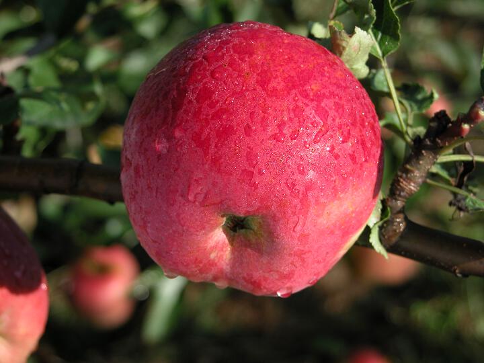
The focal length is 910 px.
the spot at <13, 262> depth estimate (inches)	14.4
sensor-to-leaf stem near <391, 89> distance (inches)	12.6
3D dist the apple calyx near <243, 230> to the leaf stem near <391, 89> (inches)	2.8
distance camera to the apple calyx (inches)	12.1
